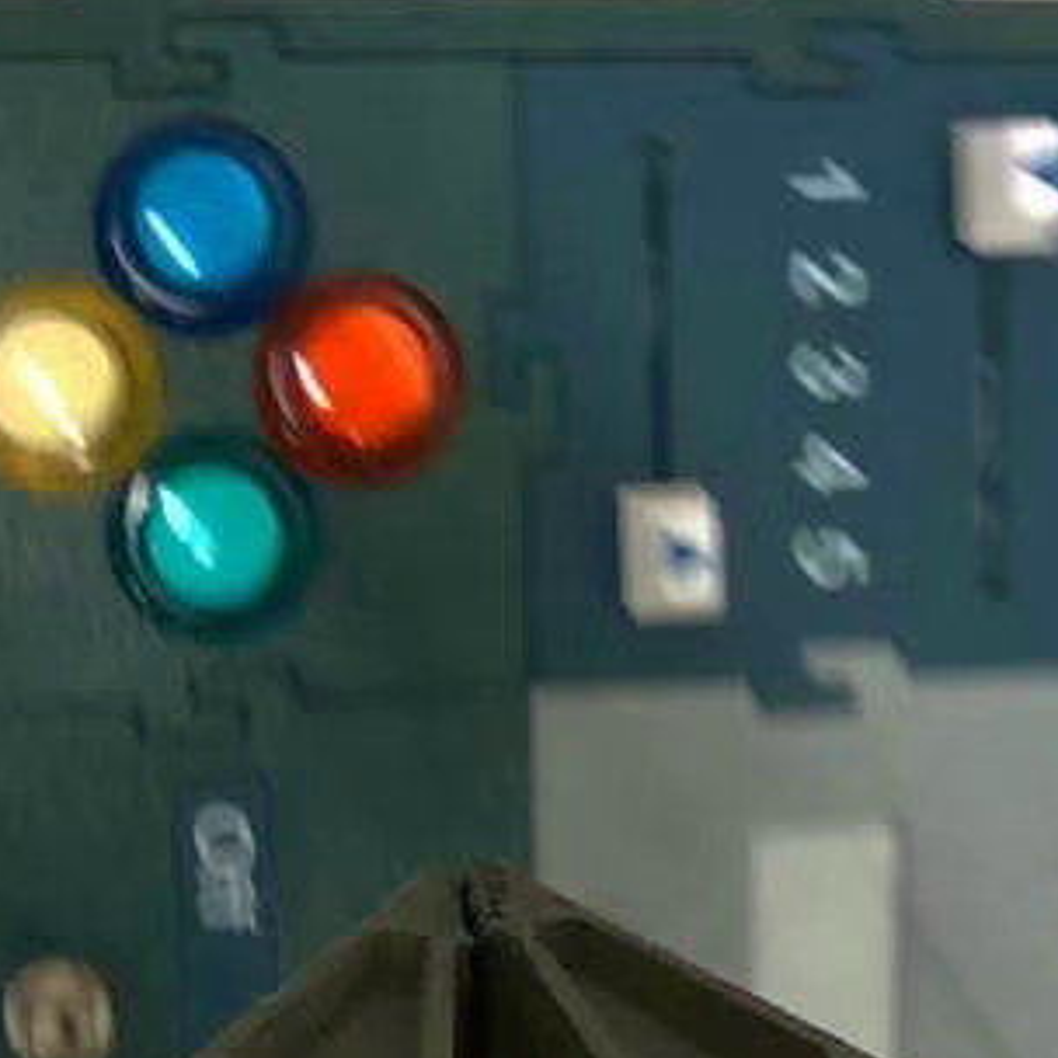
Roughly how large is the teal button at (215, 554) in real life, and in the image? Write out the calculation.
Real span ≈ 2.2 cm
Endpoints: (215, 464), (215, 614)
Span in pixels = 614 − 464 = 150 px
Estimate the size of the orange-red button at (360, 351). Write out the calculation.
Real span ≈ 3.1 cm
Endpoints: (360, 276), (360, 482)
Span in pixels = 482 − 276 = 206 px
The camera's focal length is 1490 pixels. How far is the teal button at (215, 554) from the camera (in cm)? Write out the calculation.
Depth = focal length × real span ÷ span in pixels = 1490 × 2.2 ÷ 150 = 21.9 cm
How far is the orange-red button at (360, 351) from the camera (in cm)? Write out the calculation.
Depth = focal length × real span ÷ span in pixels = 1490 × 3.1 ÷ 206 = 22.4 cm
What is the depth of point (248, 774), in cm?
23.5
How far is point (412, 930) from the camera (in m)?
0.12
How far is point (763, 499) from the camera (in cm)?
23.8
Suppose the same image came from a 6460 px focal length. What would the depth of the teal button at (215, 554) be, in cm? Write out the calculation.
Depth = focal length × real span ÷ span in pixels = 6460 × 2.2 ÷ 150 = 94.7 cm
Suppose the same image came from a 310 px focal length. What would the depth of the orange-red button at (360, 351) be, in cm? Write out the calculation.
Depth = focal length × real span ÷ span in pixels = 310 × 3.1 ÷ 206 = 4.7 cm
